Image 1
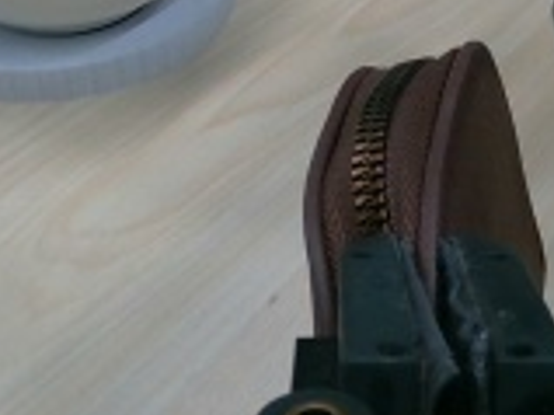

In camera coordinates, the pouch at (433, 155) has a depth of 13 cm.
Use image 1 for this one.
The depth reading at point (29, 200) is 27 cm.
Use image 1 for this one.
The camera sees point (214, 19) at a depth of 33 cm.
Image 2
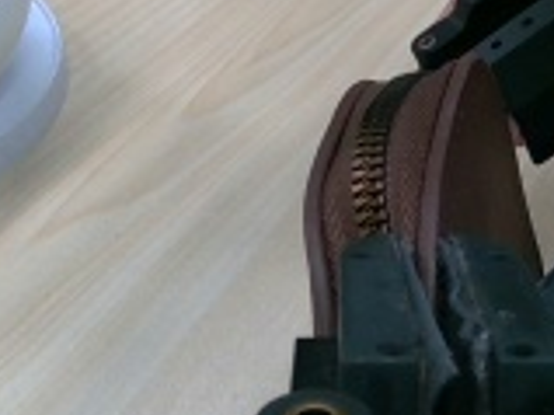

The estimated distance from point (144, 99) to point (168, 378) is 14 cm.
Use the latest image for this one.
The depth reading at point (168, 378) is 25 cm.
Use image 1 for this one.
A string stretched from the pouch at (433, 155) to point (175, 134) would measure 18 cm.
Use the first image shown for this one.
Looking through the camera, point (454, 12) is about 36 cm away.
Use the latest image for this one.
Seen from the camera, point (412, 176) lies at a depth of 13 cm.
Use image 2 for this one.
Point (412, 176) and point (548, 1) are 10 cm apart.
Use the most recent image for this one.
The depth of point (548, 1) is 21 cm.
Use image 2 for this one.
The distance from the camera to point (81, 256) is 28 cm.
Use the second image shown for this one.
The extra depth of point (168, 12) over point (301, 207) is 9 cm.
